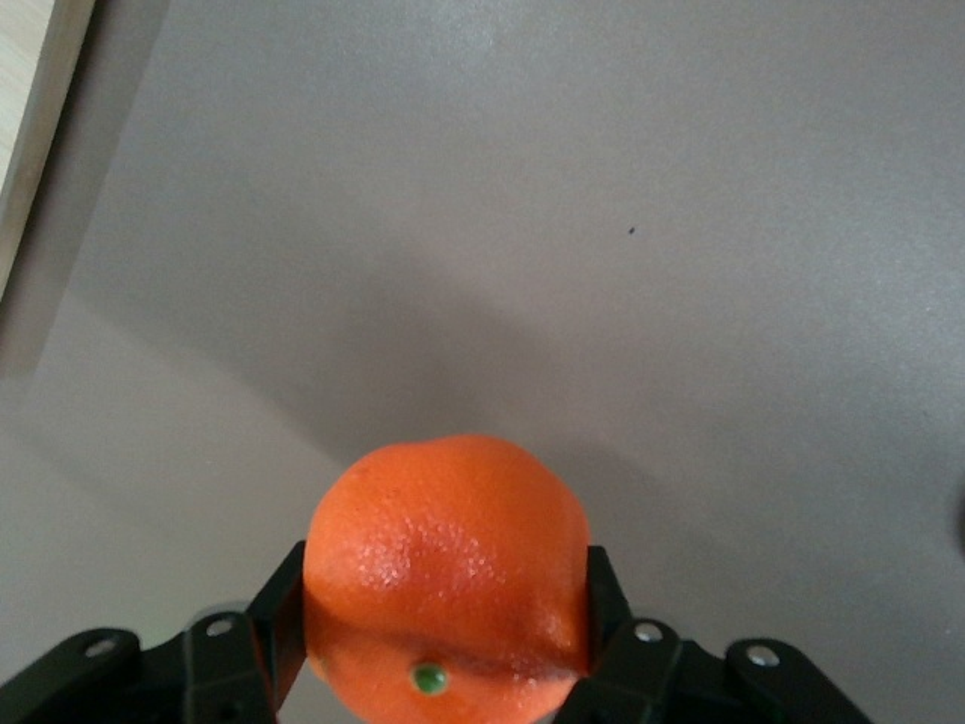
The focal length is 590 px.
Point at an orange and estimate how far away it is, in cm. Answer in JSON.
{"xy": [447, 543], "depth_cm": 12.2}
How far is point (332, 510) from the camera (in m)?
0.13
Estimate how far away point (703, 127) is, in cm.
17.9
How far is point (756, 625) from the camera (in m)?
0.23
